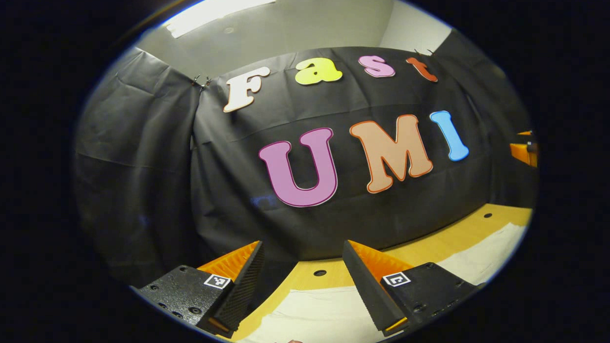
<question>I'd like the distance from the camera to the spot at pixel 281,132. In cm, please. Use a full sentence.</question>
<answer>In camera coordinates, the spot at pixel 281,132 has a depth of 59.4 cm.</answer>
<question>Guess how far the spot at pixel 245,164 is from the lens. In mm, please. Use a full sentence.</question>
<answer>The depth of the spot at pixel 245,164 is 605 mm.</answer>
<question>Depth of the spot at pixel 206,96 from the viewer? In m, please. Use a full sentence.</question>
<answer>In camera coordinates, the spot at pixel 206,96 has a depth of 0.621 m.</answer>
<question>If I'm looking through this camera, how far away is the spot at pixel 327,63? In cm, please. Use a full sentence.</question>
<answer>The spot at pixel 327,63 lies at roughly 58.5 cm from the camera.</answer>
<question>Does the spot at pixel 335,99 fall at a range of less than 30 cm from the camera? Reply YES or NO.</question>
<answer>NO</answer>
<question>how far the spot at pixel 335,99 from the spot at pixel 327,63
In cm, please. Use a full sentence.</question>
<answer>The real-world distance between the spot at pixel 335,99 and the spot at pixel 327,63 is approximately 26.2 cm.</answer>
